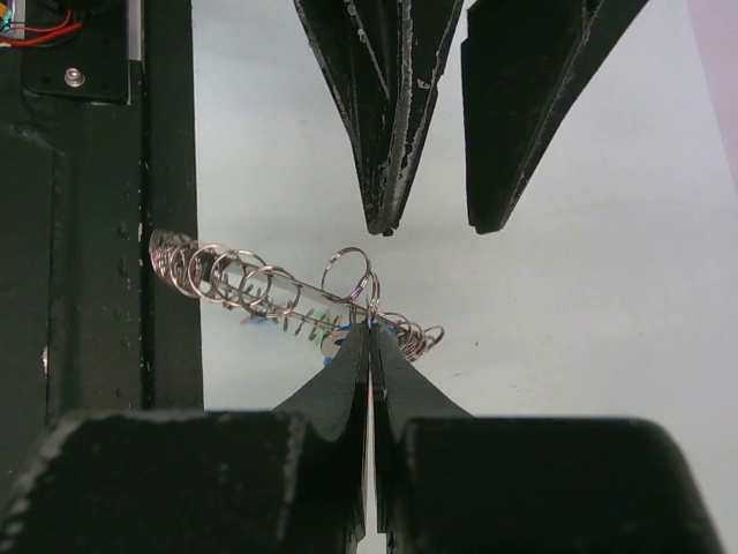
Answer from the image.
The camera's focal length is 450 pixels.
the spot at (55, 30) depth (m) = 0.354
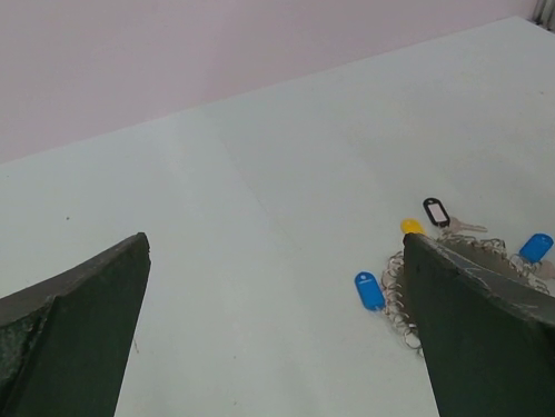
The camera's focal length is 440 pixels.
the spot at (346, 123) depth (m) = 0.674
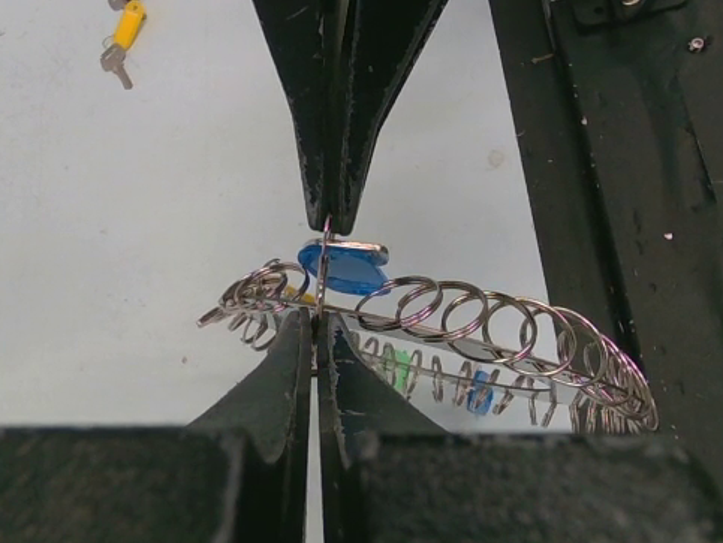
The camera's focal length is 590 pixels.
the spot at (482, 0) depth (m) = 0.435
